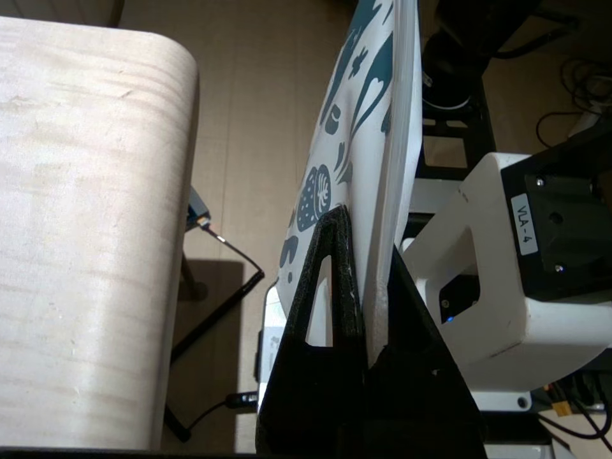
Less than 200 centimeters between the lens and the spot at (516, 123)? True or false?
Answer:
True
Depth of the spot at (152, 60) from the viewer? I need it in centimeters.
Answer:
34.0
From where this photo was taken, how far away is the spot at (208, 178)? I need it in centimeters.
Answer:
115.6
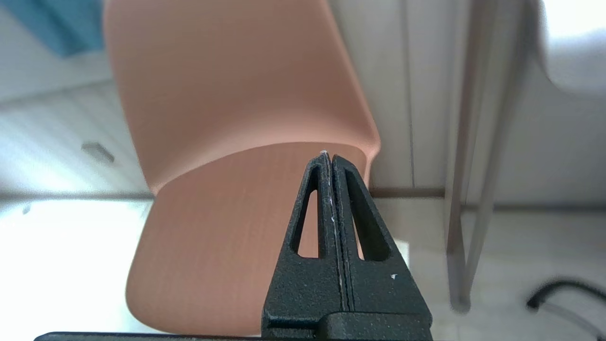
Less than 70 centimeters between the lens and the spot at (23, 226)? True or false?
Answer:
False
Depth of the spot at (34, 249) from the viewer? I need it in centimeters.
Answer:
153.6
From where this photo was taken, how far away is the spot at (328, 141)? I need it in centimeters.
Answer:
63.3
